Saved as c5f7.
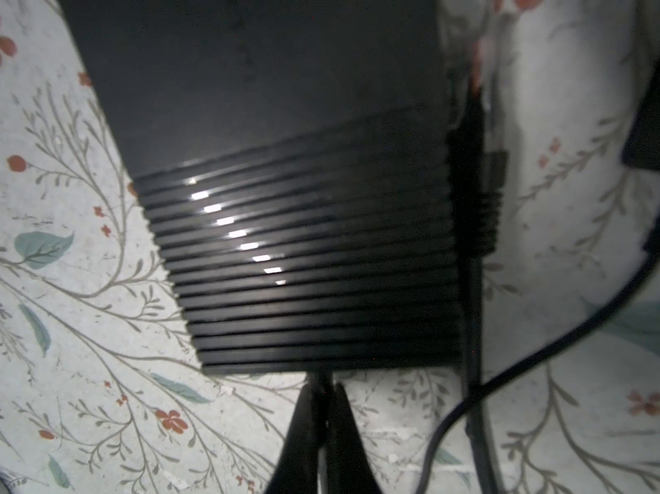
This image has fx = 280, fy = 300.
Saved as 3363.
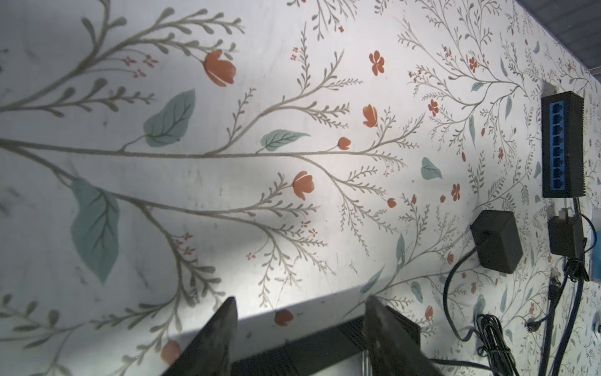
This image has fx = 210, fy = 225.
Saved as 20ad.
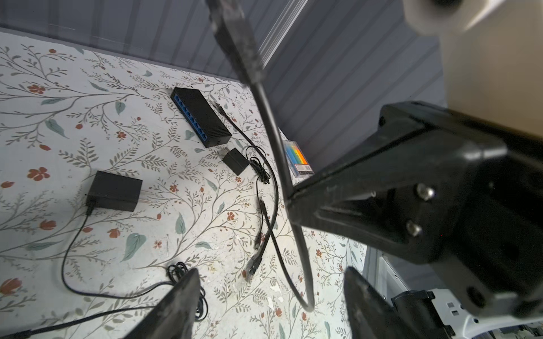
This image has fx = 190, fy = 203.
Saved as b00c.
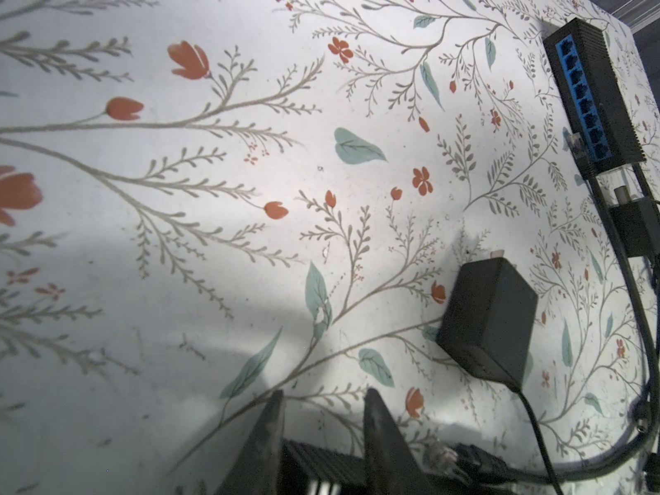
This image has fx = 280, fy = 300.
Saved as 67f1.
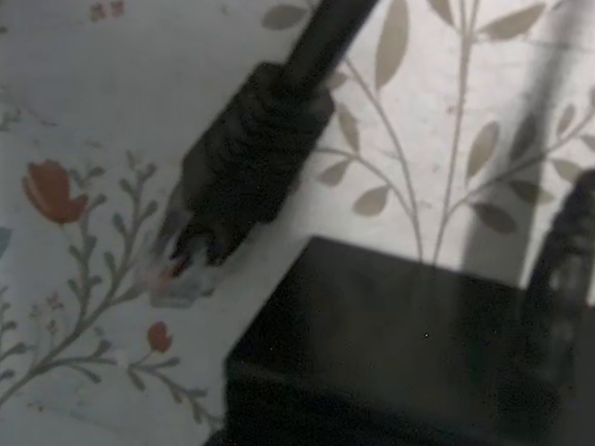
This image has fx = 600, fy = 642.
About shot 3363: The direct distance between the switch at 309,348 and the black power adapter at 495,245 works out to 21.1 cm.
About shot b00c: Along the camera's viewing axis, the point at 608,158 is 26.7 cm out.
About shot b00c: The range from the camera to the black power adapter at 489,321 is 13.0 cm.
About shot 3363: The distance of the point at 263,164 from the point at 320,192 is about 4.1 cm.
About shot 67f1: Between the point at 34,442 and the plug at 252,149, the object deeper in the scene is the point at 34,442.
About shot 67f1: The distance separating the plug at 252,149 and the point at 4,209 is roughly 6.4 cm.
